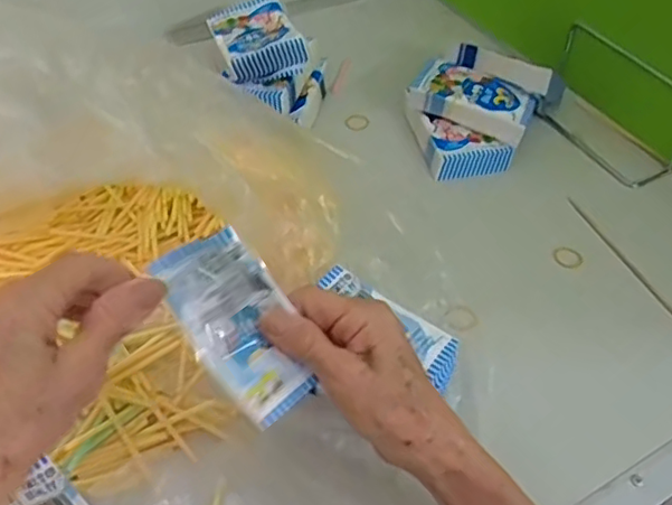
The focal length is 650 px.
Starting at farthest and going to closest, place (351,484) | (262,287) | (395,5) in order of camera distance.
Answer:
(395,5), (351,484), (262,287)

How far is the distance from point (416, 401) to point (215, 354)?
106 mm

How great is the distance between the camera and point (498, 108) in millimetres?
549

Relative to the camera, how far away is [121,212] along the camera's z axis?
517mm

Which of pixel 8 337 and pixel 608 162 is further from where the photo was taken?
pixel 608 162

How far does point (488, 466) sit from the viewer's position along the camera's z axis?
0.328 metres

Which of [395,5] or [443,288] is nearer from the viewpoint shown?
[443,288]

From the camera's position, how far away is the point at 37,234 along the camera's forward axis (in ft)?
1.587

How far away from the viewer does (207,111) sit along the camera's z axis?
0.413m

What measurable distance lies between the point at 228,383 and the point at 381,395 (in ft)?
0.258

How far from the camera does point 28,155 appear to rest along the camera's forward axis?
0.425 meters

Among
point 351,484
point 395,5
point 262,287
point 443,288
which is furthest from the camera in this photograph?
point 395,5

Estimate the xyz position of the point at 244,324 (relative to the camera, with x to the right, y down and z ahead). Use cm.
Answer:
(-5.0, 3.9, 35.8)

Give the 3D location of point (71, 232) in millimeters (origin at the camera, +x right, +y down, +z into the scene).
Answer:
(-198, -15, 494)

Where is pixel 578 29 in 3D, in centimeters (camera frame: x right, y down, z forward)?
(22.4, -20.5, 59.2)

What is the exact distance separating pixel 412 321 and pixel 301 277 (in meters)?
0.084

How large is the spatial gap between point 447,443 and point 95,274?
0.193 m

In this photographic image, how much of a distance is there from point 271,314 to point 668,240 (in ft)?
1.132

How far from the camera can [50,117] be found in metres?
0.408

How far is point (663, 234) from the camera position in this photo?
518 mm

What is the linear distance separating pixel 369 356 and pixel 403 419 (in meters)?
0.038

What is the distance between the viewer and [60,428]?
26.2 centimetres

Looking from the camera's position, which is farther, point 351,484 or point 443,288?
point 443,288
